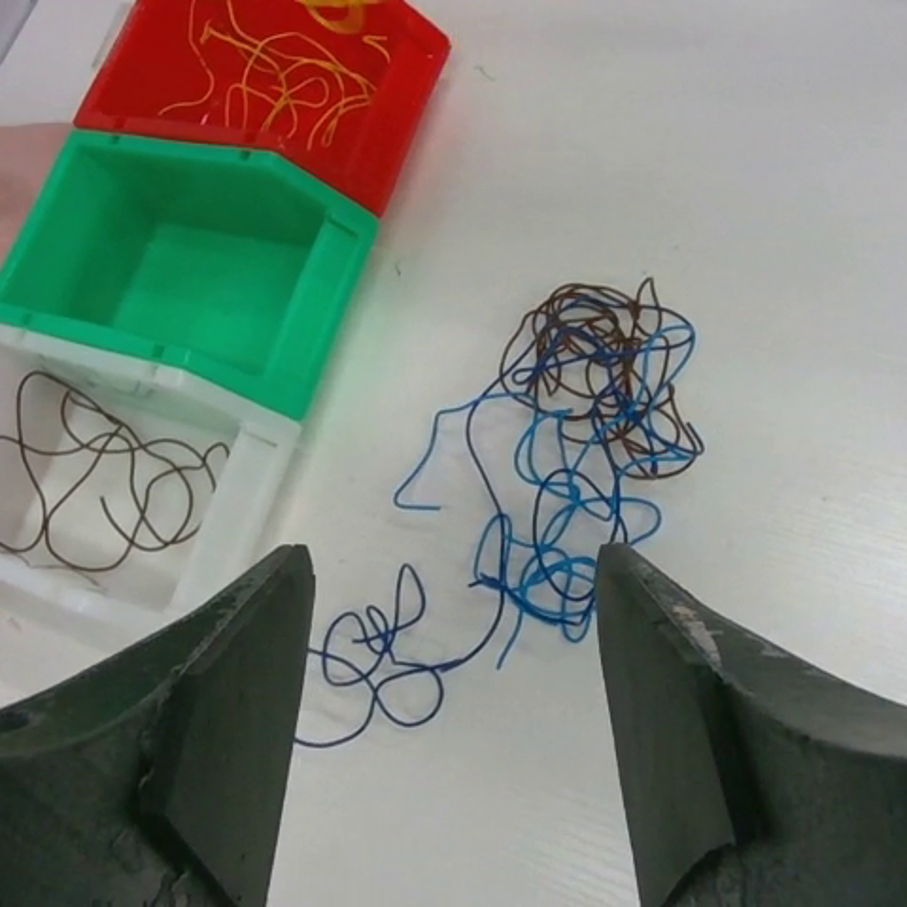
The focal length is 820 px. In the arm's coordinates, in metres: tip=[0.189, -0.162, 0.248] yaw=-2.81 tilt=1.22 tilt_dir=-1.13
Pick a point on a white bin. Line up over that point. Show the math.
White bin: at (97, 369)
Where the gripper would land: (614, 659)
Gap right in the picture ≈ -0.234 m
Gap up in the picture ≈ 0.142 m
Picture right, in the arm's axes = (cos(yaw), sin(yaw)) = (cos(-2.81), sin(-2.81)) = (-0.946, -0.326)
Picture up, in the arm's axes = (-sin(yaw), cos(yaw)) = (0.326, -0.946)
Move = gap right * picture right + gap up * picture up = -0.234 * (-0.946, -0.326) + 0.142 * (0.326, -0.946) = (0.268, -0.058) m
New position = tip + move = (0.189, -0.162) + (0.268, -0.058) = (0.457, -0.220) m
Length of the move = sqrt(0.268^2 + (-0.058)^2) = 0.274 m
Lined up before the move (within 0.02 m)? 0.274 >= 0.02, so no
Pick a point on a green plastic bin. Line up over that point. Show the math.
Green plastic bin: at (191, 250)
Where the gripper would land: (614, 659)
Gap right in the picture ≈ -0.241 m
Gap up in the picture ≈ 0.254 m
Picture right, in the arm's axes = (cos(yaw), sin(yaw)) = (cos(-2.81), sin(-2.81)) = (-0.946, -0.326)
Picture up, in the arm's axes = (-sin(yaw), cos(yaw)) = (0.326, -0.946)
Move = gap right * picture right + gap up * picture up = -0.241 * (-0.946, -0.326) + 0.254 * (0.326, -0.946) = (0.311, -0.162) m
New position = tip + move = (0.189, -0.162) + (0.311, -0.162) = (0.500, -0.324) m
Length of the move = sqrt(0.311^2 + (-0.162)^2) = 0.351 m
Lined up before the move (within 0.02 m)? 0.351 >= 0.02, so no
